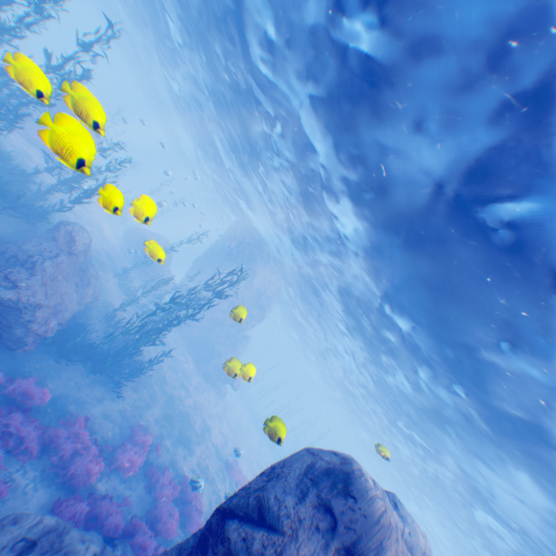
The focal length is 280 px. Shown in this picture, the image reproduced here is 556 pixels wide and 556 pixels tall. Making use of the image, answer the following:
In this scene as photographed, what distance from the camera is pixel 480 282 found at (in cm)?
864

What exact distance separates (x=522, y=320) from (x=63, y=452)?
14.9 metres

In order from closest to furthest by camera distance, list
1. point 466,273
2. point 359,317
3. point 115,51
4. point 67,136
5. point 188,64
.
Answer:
1. point 67,136
2. point 466,273
3. point 359,317
4. point 188,64
5. point 115,51

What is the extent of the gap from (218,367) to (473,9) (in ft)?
93.5

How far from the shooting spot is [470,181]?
23.6ft

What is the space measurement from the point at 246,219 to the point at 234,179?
604cm

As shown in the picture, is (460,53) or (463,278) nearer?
(460,53)

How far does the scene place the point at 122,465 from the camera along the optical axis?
11156 millimetres

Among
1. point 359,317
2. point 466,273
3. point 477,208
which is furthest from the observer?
point 359,317

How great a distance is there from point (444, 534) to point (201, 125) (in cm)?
5257

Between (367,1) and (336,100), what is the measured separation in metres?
2.86

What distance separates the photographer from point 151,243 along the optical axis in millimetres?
6332

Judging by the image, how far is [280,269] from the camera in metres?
31.6

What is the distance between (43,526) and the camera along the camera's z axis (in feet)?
17.2

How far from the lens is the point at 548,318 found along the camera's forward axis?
24.2 ft

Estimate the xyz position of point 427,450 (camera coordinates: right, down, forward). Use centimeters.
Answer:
(1153, 1327, 2139)

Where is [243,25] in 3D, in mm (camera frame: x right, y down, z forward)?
(-1498, -11014, 12133)

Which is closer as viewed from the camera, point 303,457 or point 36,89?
point 36,89

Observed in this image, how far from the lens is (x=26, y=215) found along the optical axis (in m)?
13.0

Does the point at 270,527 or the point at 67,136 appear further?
the point at 270,527

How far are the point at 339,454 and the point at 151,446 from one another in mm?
10769

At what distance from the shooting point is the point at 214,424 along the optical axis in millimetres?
21703

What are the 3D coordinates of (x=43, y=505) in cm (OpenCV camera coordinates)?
(-656, 635, 777)
